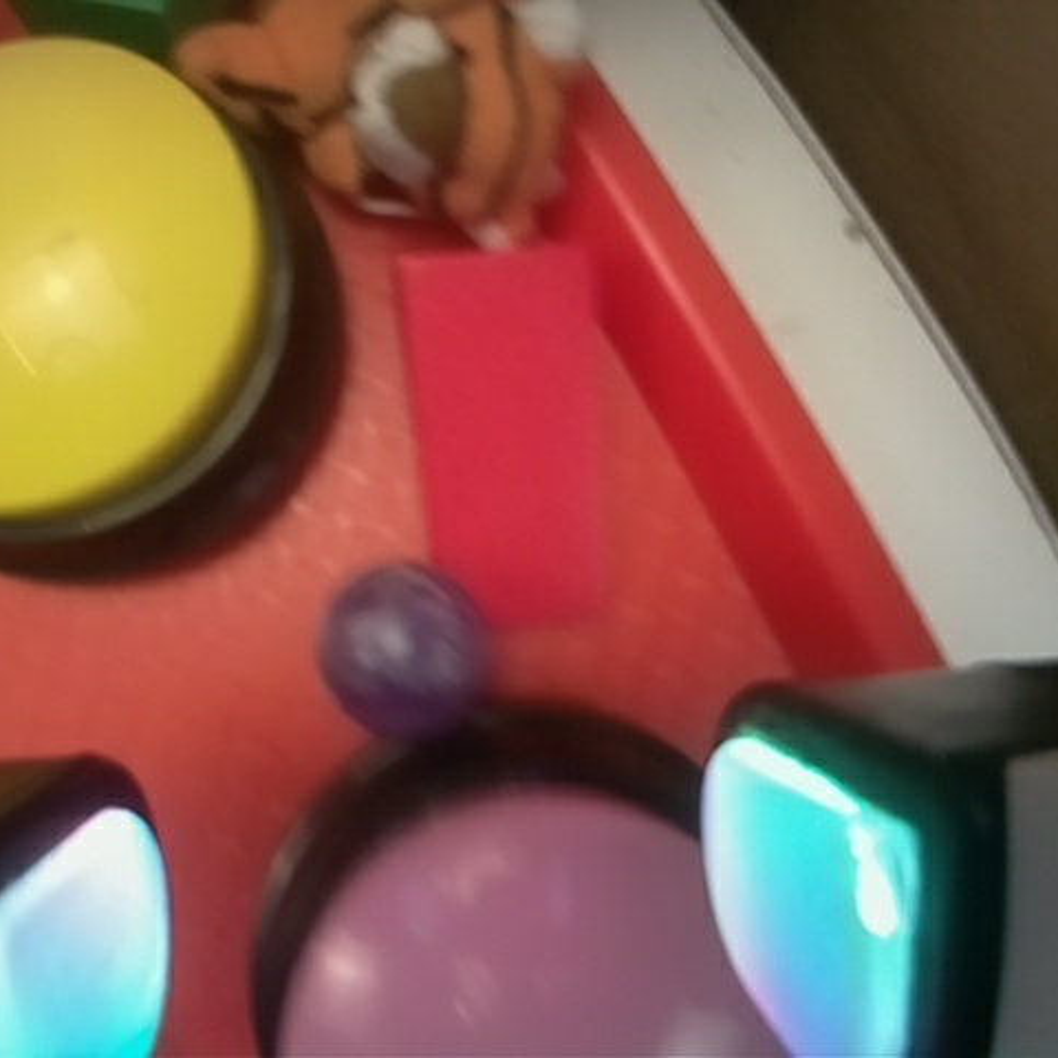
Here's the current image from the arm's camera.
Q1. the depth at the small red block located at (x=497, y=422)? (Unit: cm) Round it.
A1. Approximately 11 cm.

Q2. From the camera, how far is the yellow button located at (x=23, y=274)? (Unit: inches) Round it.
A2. 4 in, roughly.

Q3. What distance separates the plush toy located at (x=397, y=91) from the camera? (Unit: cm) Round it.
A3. The plush toy located at (x=397, y=91) sits about 10 cm away.

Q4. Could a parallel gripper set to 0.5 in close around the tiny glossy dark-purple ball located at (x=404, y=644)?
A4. No

